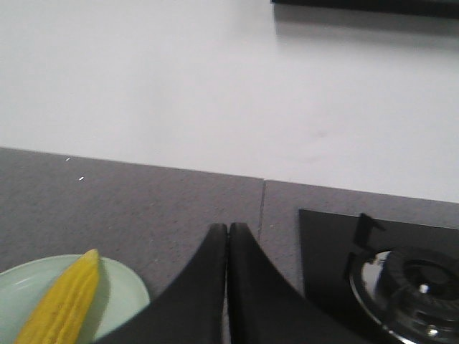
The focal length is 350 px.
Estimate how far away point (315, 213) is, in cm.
58.7
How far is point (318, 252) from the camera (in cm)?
49.7
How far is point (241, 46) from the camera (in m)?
0.598
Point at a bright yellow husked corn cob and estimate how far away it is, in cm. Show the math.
Pixel: (54, 322)
Edge pixels: (47, 291), (85, 315)
Apparent size = √((85 - 47)² + (315 - 291)²) = 45 px
Actual size ≈ 4.2 cm
Distance from the camera = focal length × actual size / apparent size = 350 × 4.2 / 45 = 32.7 cm
